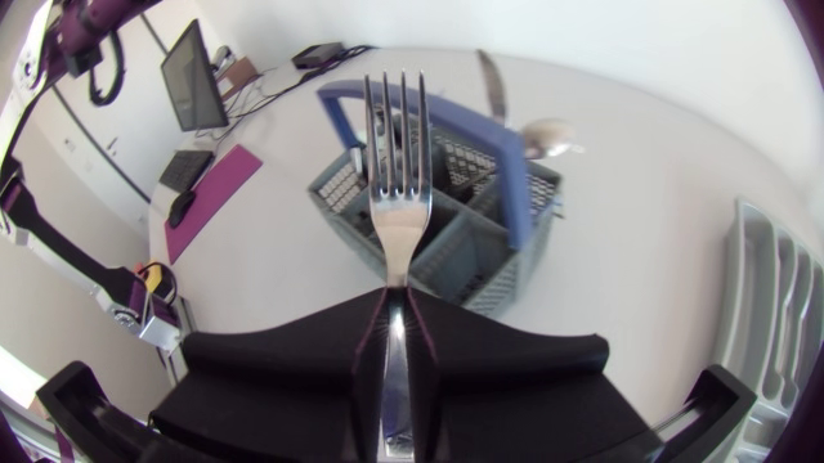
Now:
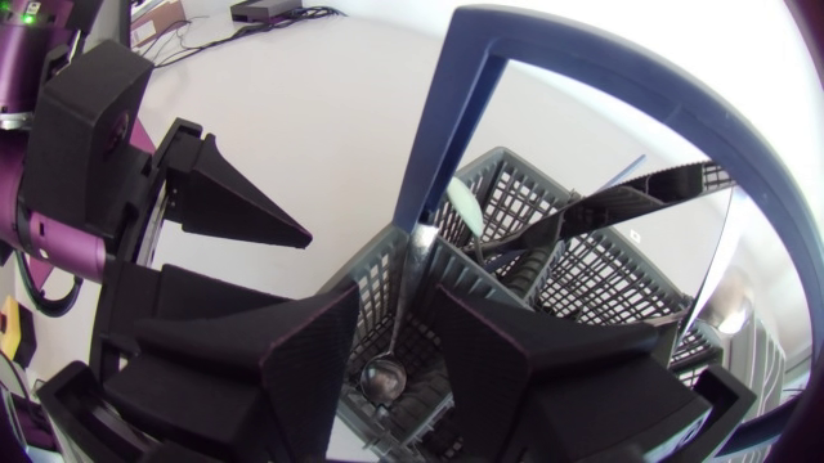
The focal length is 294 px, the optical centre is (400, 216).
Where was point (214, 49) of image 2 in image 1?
[288, 94]
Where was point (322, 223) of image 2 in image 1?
hidden
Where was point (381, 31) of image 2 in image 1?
[402, 55]
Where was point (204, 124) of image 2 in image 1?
[291, 143]
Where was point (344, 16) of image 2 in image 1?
[377, 49]
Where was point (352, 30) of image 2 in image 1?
[382, 59]
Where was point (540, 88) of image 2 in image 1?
[516, 64]
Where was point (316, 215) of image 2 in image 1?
hidden
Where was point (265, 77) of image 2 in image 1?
hidden
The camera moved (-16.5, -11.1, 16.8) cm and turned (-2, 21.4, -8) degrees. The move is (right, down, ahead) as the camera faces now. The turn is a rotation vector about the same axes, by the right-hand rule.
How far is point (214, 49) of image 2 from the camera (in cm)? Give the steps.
Match in image 1: (288, 94)
Lens distortion: too large to triangulate
Depth ≈ 51.9 cm
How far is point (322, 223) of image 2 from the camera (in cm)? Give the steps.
Match in image 1: hidden, so can't triangulate
Depth ≈ 25.8 cm
